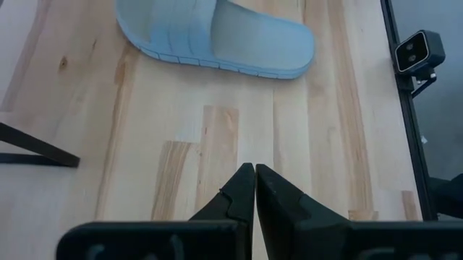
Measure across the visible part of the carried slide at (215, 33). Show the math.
Real size ≈ 25.0 cm
Edges: (117, 18), (313, 49)
Size in pixels = sqrt((313 - 117)^2 + (49 - 18)^2) = 198 px
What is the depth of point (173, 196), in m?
0.250
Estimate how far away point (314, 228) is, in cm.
4.7
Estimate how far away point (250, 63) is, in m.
0.298
